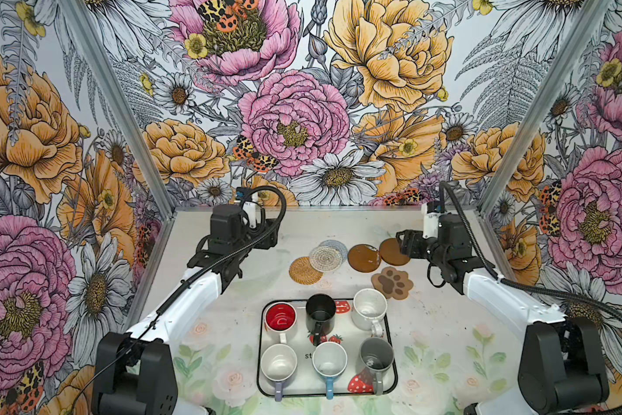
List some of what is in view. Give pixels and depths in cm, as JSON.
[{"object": "red interior mug", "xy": [281, 317], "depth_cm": 93.1}, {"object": "white tray with strawberries", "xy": [300, 362], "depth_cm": 87.7}, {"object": "black mug", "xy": [320, 309], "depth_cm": 92.1}, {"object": "white mug purple handle", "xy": [279, 362], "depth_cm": 85.4}, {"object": "white mug blue handle", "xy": [330, 363], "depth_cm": 85.9}, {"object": "grey mug", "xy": [377, 355], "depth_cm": 84.9}]
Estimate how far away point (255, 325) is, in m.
0.962
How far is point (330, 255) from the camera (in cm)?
109.2
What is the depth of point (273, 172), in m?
1.163
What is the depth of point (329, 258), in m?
1.082
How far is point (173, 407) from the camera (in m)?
0.479
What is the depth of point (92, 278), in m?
0.851
